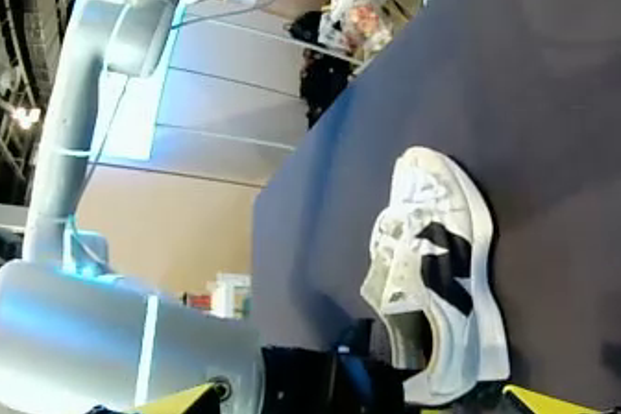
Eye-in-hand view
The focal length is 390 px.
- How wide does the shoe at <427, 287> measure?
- 12.8 cm
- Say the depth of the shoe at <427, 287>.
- 35.8 cm
